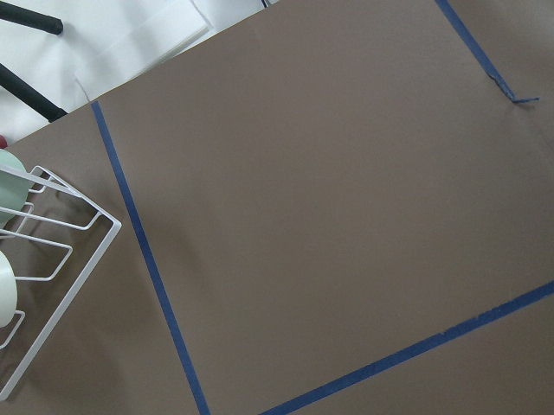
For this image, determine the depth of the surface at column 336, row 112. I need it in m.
Roughly 0.424 meters from the viewpoint.

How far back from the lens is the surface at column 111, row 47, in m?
I'd say 0.615 meters.

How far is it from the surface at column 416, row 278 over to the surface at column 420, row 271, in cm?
About 0.8 centimeters.

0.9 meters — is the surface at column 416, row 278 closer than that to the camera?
yes

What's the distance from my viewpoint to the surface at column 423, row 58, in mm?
419 millimeters, roughly.

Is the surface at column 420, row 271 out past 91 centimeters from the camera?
no

